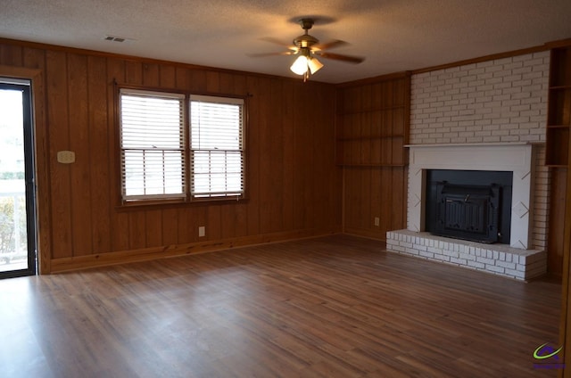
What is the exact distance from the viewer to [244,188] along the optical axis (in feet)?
20.3

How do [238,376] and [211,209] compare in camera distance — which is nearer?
[238,376]

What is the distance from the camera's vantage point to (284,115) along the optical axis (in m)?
6.57

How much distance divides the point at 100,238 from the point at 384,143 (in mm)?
4138

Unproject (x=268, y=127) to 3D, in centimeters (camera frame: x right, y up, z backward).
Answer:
(-24, 90, -641)

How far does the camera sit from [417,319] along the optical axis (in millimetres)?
3434

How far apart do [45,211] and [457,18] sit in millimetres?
4503

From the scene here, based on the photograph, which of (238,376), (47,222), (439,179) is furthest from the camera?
(439,179)

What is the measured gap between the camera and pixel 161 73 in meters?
5.39

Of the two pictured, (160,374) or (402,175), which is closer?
(160,374)

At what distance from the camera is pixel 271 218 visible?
21.5 feet

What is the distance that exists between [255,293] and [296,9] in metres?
2.52

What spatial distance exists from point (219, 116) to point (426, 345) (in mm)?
4037

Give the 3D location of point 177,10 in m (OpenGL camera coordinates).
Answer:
(-0.87, 1.45, -3.52)

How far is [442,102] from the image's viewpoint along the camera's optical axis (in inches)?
224

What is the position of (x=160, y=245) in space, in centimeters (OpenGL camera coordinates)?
(-160, -72, -554)

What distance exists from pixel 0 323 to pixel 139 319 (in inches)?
41.1

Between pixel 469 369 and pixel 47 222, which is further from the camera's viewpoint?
pixel 47 222

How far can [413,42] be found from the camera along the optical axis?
4520mm

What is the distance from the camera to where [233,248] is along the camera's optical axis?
6.12 m

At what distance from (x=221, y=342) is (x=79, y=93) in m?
3.38

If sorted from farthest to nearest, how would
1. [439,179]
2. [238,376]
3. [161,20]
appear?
1. [439,179]
2. [161,20]
3. [238,376]

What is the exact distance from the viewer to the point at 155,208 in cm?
546
